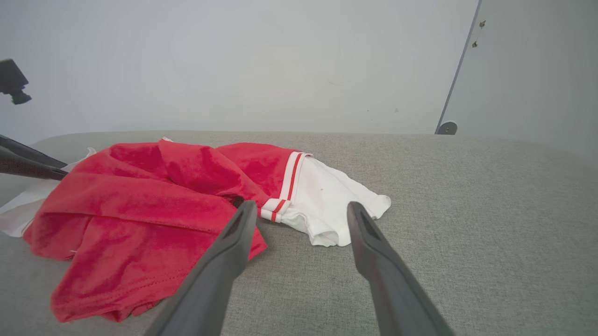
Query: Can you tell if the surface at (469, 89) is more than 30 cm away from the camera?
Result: Yep.
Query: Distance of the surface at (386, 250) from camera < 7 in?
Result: Yep.
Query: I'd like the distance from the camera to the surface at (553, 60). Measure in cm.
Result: 47.7 cm.
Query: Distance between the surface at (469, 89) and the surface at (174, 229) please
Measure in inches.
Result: 26.1 in.
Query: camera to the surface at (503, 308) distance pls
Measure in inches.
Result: 7.0 in.
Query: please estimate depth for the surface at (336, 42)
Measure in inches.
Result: 18.7 in.
